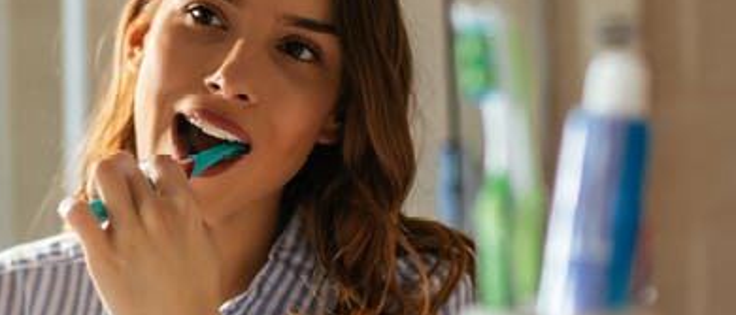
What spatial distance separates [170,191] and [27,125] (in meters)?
0.32

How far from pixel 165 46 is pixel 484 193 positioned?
214mm

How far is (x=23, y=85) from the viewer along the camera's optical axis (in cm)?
84

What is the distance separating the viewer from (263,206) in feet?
2.00

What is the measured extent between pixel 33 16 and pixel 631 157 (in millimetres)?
547

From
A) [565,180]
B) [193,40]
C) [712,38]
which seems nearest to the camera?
[565,180]

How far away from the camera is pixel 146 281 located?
532mm

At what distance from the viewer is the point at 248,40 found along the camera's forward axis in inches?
22.3

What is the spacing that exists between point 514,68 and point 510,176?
0.03 metres

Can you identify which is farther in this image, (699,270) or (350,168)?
(350,168)

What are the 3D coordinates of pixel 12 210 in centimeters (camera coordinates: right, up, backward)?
(-20, -3, -76)

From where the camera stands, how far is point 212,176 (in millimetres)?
574

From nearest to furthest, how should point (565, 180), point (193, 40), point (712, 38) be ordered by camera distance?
point (565, 180)
point (712, 38)
point (193, 40)

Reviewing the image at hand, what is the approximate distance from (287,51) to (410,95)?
8cm

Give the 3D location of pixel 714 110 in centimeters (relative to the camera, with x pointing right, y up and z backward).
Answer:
(11, 2, -46)

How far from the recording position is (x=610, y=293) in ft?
1.25

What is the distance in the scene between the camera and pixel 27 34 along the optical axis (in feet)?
2.80

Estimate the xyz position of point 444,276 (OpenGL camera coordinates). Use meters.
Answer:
(0.03, -0.05, -0.61)

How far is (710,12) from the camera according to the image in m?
0.46

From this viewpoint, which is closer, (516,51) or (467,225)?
(516,51)

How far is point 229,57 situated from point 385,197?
0.11 m

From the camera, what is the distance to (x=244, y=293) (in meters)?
0.60

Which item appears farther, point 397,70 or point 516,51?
point 397,70
